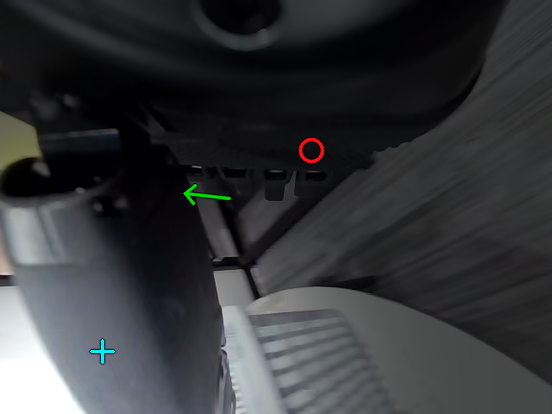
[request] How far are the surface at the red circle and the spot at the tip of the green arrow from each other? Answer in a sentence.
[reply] A string stretched from the surface at the red circle to the spot at the tip of the green arrow would measure 1.3 inches.
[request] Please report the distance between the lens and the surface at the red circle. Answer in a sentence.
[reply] In camera coordinates, the surface at the red circle has a depth of 2.7 inches.
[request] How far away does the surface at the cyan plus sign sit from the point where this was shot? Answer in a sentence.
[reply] Measured from the camera, the surface at the cyan plus sign is 2.0 inches away.
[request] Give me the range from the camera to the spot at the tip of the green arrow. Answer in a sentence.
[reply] From the lens, the spot at the tip of the green arrow is about 2.4 inches away.
